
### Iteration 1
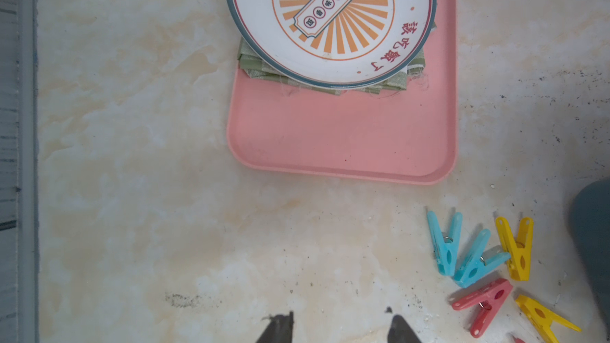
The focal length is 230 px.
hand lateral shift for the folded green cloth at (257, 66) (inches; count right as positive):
-2.7

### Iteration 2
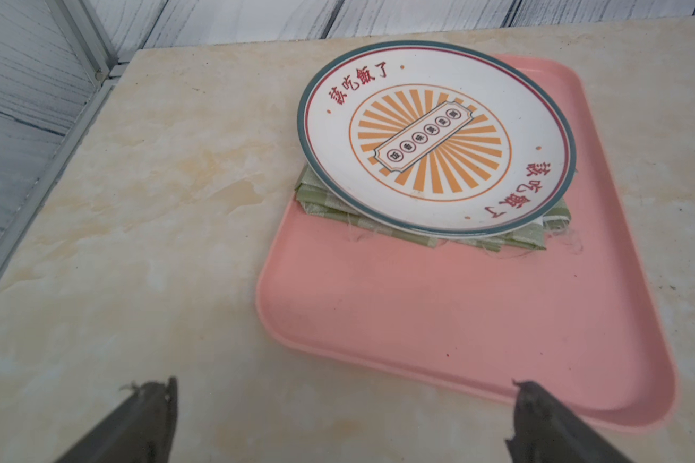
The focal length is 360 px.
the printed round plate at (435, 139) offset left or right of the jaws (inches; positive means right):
3.2
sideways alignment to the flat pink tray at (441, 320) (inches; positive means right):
2.5
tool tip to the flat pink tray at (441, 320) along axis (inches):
3.4
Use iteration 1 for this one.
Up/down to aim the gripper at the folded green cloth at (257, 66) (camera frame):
up
